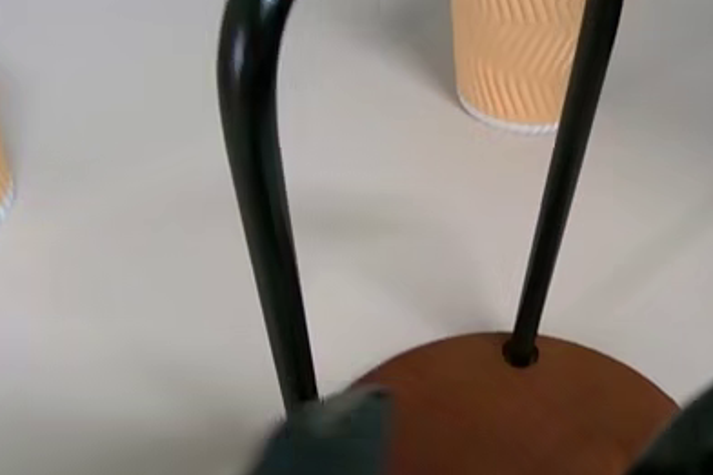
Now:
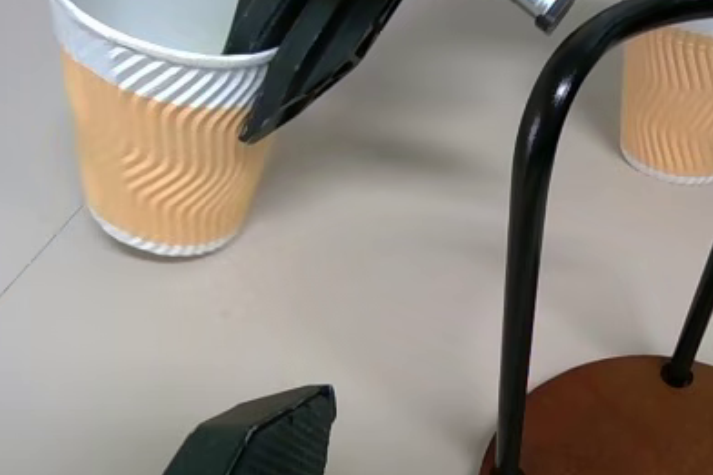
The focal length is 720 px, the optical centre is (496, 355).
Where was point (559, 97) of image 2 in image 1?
[268, 2]
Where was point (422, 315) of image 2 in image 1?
[220, 301]
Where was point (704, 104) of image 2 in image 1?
[540, 40]
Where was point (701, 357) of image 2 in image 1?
[545, 330]
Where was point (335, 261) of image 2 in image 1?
[111, 239]
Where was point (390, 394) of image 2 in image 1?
[178, 400]
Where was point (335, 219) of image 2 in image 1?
[111, 187]
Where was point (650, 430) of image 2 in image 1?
[489, 421]
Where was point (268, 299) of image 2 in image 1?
[21, 291]
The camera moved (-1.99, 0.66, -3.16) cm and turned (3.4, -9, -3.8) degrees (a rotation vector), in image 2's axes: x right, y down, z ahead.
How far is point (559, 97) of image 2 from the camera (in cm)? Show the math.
Match in image 1: (268, 2)
Lens distortion: small
Without the rotation = (268, 2) rotated by (-3.4, 9, 3.8) degrees = (413, 54)
Shift in x = 413 - 559 = -146 px
Pixels from centre = 413 - 496 = -83 px
Depth = (focal length × move right - pixels from centre × move ahead) / shift = (720 × (-1.99) - (-83) × (-3.16)) / (-146) = (-1432.8 - 262.28) / (-146) = -1695.08 / (-146) = 11.6 cm
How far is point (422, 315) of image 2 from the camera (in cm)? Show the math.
Match in image 1: (220, 301)
Lens distortion: small
Without the rotation = (220, 301) rotated by (-3.4, 9, 3.8) degrees = (346, 332)
Shift in x = 346 - 422 = -76 px
Pixels from centre = 346 - 496 = -150 px
Depth = (focal length × move right - pixels from centre × move ahead) / shift = (720 × (-1.99) - (-150) × (-3.16)) / (-76) = (-1432.8 - 474) / (-76) = -1906.8 / (-76) = 25.1 cm
